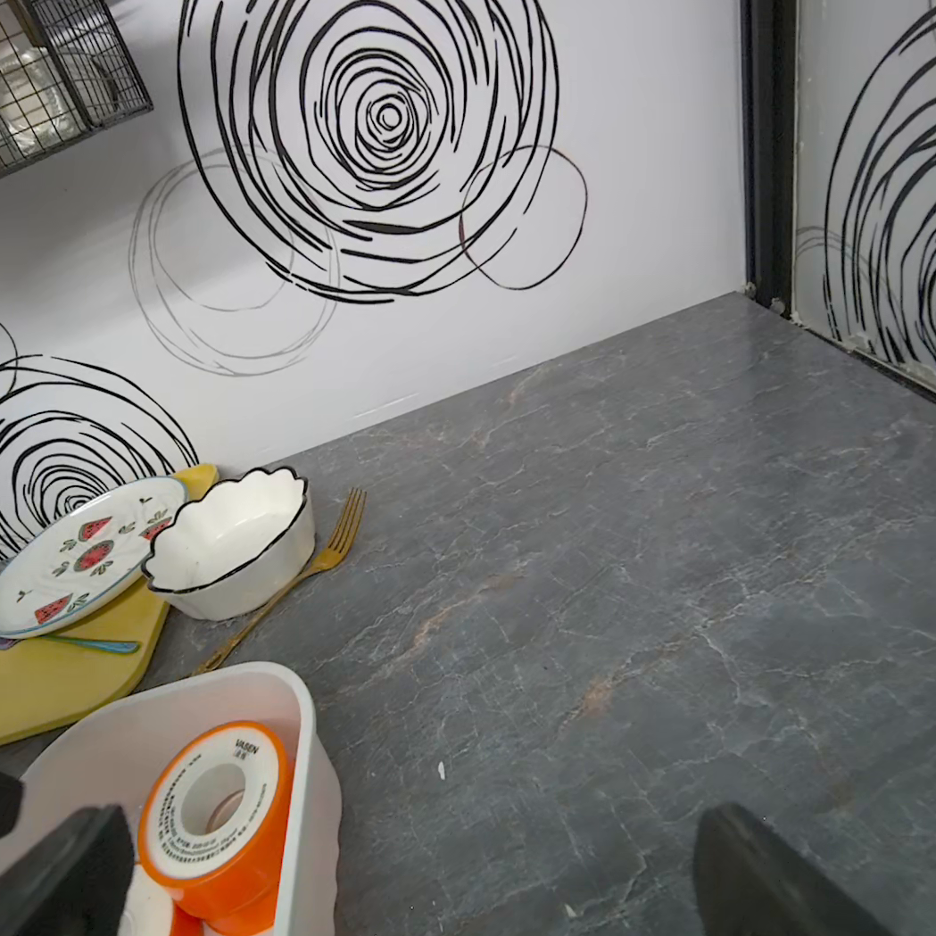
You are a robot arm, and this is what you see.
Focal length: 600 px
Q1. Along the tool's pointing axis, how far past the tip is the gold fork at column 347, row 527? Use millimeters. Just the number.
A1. 358

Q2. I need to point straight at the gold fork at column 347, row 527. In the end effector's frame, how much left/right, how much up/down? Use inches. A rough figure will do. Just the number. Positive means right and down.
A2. [-2, 6]

